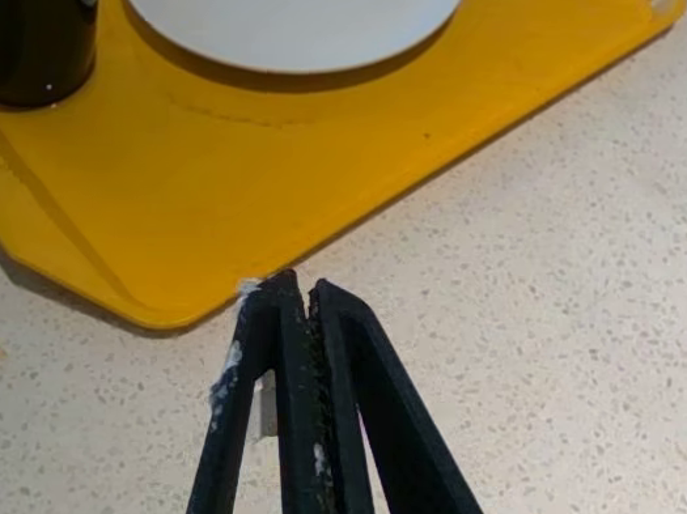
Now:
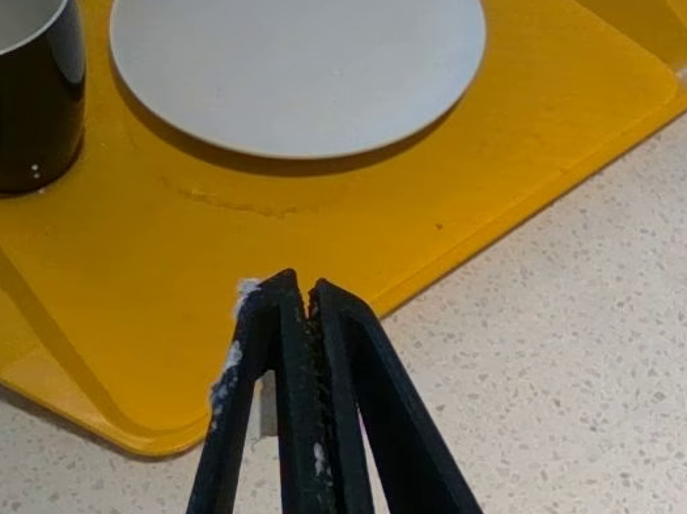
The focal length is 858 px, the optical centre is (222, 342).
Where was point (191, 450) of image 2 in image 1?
[195, 328]
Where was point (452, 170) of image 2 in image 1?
[438, 88]
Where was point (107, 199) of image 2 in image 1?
[117, 112]
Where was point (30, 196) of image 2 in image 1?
[45, 110]
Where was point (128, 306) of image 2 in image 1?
[137, 204]
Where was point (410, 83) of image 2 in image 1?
[400, 9]
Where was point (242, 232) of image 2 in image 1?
[243, 141]
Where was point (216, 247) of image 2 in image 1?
[218, 154]
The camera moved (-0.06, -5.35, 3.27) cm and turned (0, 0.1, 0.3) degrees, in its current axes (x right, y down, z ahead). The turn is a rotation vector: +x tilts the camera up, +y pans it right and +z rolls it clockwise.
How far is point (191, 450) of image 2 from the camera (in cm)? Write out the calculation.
Match in image 1: (195, 328)
Lens distortion: small
Without the rotation = (195, 328) rotated by (0, -0.1, -0.3) degrees = (193, 328)
Disparity in y = 328 − 450 = -122 px
Pixels from centre = 328 − 342 = -14 px
Depth = (focal length × move down − pixels from centre × move ahead) ÷ disparity = (858 × (-5.35) − (-14) × 3.27) ÷ (-122) = (-4590.3 − (-45.78)) ÷ (-122) = -4544.52 ÷ (-122) = 37.3 cm
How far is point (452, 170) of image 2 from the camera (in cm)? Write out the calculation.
Match in image 1: (438, 88)
Lens distortion: small
Without the rotation = (438, 88) rotated by (0, -0.1, -0.3) degrees = (435, 87)
Disparity in y = 87 − 170 = -83 px
Pixels from centre = 87 − 342 = -255 px
Depth = (focal length × move down − pixels from centre × move ahead) ÷ disparity = (858 × (-5.35) − (-255) × 3.27) ÷ (-83) = (-4590.3 − (-833.85)) ÷ (-83) = -3756.45 ÷ (-83) = 45.3 cm
